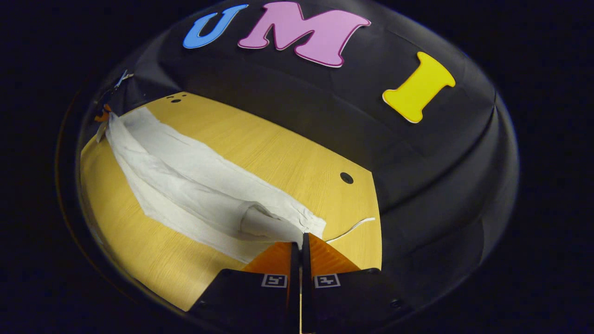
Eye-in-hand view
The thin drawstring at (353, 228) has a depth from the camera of 31.2 cm.
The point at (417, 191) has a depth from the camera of 46.2 cm.
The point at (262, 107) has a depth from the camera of 50.2 cm.
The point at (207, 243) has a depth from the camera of 16.7 cm.
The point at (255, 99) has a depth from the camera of 48.0 cm.
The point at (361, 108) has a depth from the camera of 39.8 cm.
